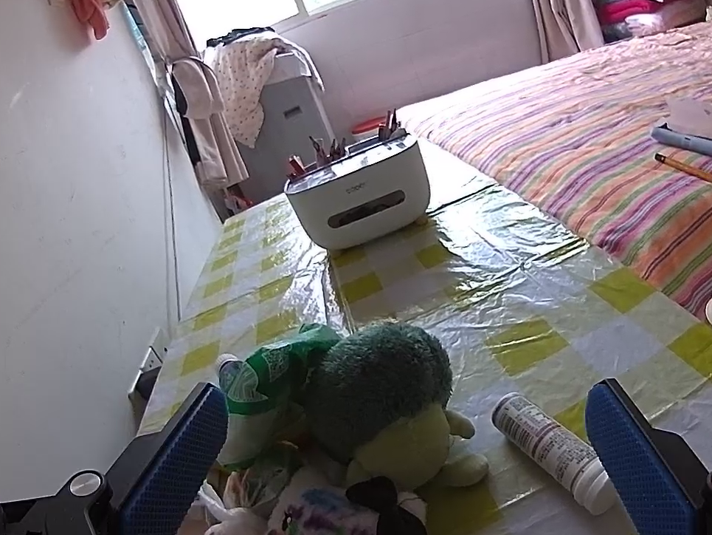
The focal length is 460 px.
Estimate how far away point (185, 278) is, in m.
1.23
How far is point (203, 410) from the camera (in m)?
0.10
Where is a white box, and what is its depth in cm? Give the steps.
Location: (358, 196)
Endpoints: (299, 220), (424, 168)
Apparent span = √((424 − 299)² + (220 − 168)²) = 135 px
True span ≈ 19.0 cm
Distance from the camera = focal length × true span ÷ apparent span = 460 × 19.0 ÷ 135 = 64.7 cm
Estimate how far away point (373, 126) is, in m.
2.64
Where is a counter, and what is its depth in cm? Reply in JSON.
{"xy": [476, 312], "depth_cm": 43.5}
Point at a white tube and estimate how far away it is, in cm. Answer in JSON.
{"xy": [552, 453], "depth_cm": 23.9}
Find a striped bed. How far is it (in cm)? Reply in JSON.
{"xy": [575, 137], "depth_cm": 76.2}
